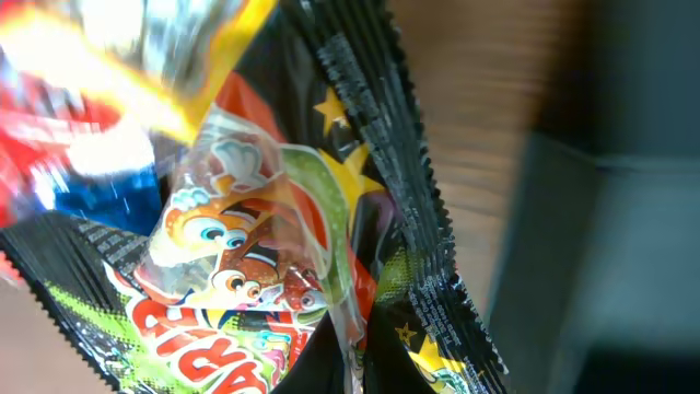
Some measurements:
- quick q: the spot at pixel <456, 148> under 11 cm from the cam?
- no
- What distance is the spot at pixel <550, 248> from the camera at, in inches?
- 8.4 in
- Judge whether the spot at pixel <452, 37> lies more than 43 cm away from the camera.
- no
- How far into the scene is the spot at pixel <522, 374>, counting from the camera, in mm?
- 222 mm
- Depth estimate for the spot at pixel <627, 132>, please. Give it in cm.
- 18.7 cm
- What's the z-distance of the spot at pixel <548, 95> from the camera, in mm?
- 186 mm
